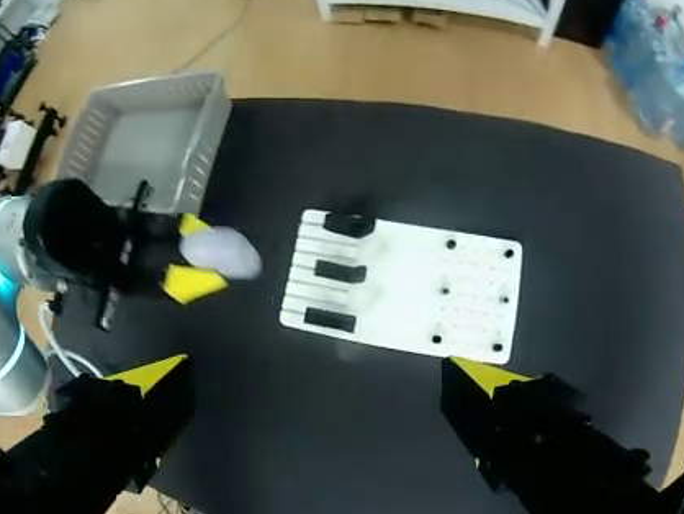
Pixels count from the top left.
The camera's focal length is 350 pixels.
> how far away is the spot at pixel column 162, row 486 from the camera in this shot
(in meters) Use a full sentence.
In camera coordinates, the spot at pixel column 162, row 486 has a depth of 0.415 meters.
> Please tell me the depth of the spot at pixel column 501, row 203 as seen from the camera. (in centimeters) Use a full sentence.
The camera sees the spot at pixel column 501, row 203 at a depth of 43.5 centimeters.
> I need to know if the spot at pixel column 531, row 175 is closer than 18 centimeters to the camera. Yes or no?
no
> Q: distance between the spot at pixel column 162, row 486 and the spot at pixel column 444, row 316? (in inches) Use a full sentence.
The distance of the spot at pixel column 162, row 486 from the spot at pixel column 444, row 316 is about 20.2 inches.
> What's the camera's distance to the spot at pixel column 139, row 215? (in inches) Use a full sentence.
The camera sees the spot at pixel column 139, row 215 at a depth of 10.1 inches.
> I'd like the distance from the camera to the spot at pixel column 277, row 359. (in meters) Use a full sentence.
The spot at pixel column 277, row 359 has a depth from the camera of 0.435 meters.
